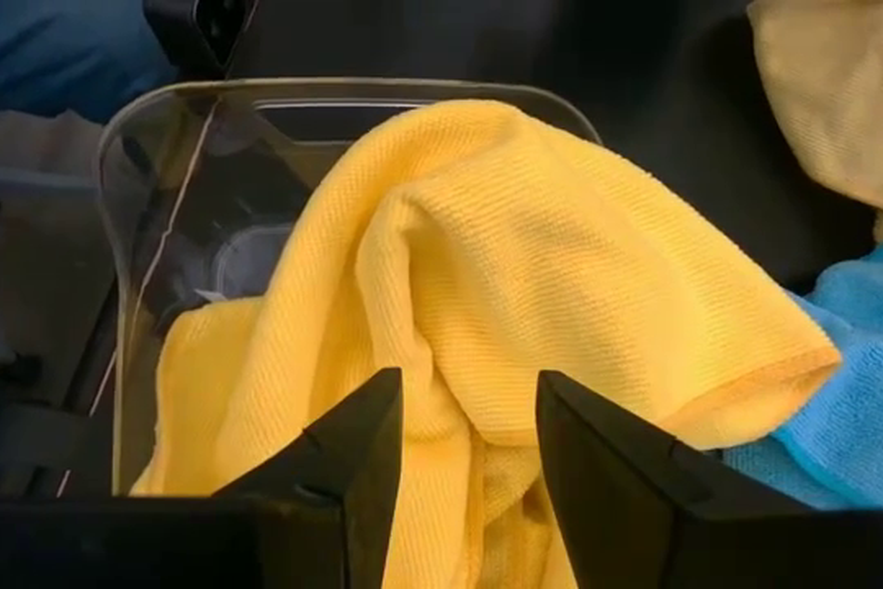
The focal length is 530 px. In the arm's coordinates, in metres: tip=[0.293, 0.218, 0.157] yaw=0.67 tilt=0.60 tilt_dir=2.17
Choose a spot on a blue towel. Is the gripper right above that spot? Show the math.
Blue towel: at (852, 457)
Going straight down, the gripper lands at: (446, 403)
Error right in the image ≈ 0.162 m
Error up in the image ≈ -0.020 m
Image right, in the arm's axes = (cos(yaw), sin(yaw)) = (cos(0.67), sin(0.67)) = (0.784, 0.621)
Image up, in the arm's axes = (-sin(yaw), cos(yaw)) = (-0.621, 0.784)
Move = error right * image right + error up * image up = 0.162 * (0.784, 0.621) + (-0.020) * (-0.621, 0.784) = (0.139, 0.085) m
New position = tip + move = (0.293, 0.218) + (0.139, 0.085) = (0.432, 0.303) m
Distance to move = sqrt(0.139^2 + 0.085^2) = 0.163 m
Lined up (within 0.02 m)? 0.163 >= 0.02, so no
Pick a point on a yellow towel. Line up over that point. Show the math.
Yellow towel: at (496, 259)
Going straight down, the gripper lands at: (446, 403)
Error right in the image ≈ 0.012 m
Error up in the image ≈ 0.041 m
Image right, in the arm's axes = (cos(yaw), sin(yaw)) = (cos(0.67), sin(0.67)) = (0.784, 0.621)
Image up, in the arm's axes = (-sin(yaw), cos(yaw)) = (-0.621, 0.784)
Move = error right * image right + error up * image up = 0.012 * (0.784, 0.621) + 0.041 * (-0.621, 0.784) = (-0.016, 0.040) m
New position = tip + move = (0.293, 0.218) + (-0.016, 0.040) = (0.277, 0.258) m
Distance to move = sqrt((-0.016)^2 + 0.040^2) = 0.043 m
Lined up before the move (within 0.02 m)? 0.043 >= 0.02, so no
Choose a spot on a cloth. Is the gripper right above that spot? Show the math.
Cloth: at (849, 51)
Going straight down, the gripper lands at: (446, 403)
Error right in the image ≈ 0.223 m
Error up in the image ≈ 0.188 m
Image right, in the arm's axes = (cos(yaw), sin(yaw)) = (cos(0.67), sin(0.67)) = (0.784, 0.621)
Image up, in the arm's axes = (-sin(yaw), cos(yaw)) = (-0.621, 0.784)
Move = error right * image right + error up * image up = 0.223 * (0.784, 0.621) + 0.188 * (-0.621, 0.784) = (0.058, 0.286) m
New position = tip + move = (0.293, 0.218) + (0.058, 0.286) = (0.351, 0.504) m
Distance to move = sqrt(0.058^2 + 0.286^2) = 0.292 m
Lined up (within 0.02 m)? 0.292 >= 0.02, so no
